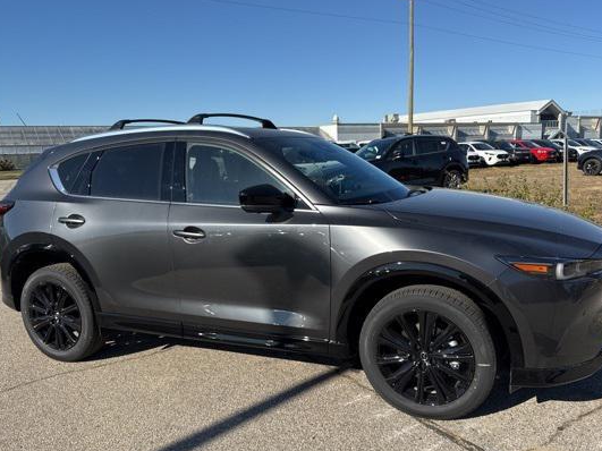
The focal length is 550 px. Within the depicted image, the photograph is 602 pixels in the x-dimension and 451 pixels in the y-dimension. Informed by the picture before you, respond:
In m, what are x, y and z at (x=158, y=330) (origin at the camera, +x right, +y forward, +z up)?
(-1.02, 3.97, -0.75)

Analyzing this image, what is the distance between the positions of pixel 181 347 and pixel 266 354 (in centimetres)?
77

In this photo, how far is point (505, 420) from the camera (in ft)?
10.4

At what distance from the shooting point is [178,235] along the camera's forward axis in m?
3.75

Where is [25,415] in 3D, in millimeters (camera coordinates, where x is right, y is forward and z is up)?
(-1757, 3551, -1213)

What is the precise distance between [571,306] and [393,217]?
3.61 feet

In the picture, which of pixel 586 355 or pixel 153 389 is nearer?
pixel 586 355

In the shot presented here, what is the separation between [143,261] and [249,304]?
0.86 metres

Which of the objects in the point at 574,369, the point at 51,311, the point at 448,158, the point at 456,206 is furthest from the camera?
the point at 448,158

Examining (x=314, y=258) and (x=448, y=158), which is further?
(x=448, y=158)

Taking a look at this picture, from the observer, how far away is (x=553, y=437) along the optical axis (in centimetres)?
298

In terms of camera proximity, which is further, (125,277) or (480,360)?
(125,277)

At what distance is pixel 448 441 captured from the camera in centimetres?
300

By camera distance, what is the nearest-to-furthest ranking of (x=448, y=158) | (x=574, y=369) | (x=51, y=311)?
1. (x=574, y=369)
2. (x=51, y=311)
3. (x=448, y=158)

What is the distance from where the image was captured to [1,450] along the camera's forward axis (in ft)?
10.3

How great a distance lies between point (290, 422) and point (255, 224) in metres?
1.23

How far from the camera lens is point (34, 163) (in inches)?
185

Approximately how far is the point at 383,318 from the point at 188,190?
1.61 m

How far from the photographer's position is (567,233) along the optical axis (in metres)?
3.25

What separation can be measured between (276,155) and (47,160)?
6.79 ft

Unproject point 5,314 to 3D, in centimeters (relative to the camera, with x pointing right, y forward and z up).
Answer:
(-304, 577, -92)

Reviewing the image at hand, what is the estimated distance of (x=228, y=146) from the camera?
3802mm

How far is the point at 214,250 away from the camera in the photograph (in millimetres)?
3647
